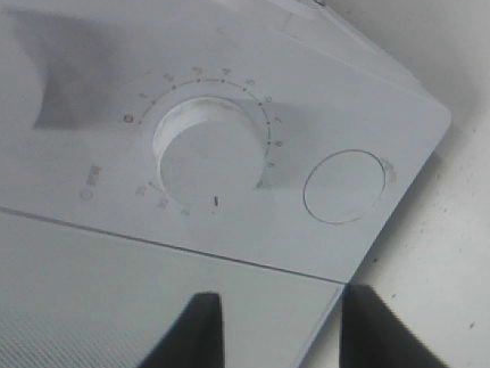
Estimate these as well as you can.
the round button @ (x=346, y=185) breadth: 34 millimetres
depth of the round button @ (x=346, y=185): 228 millimetres
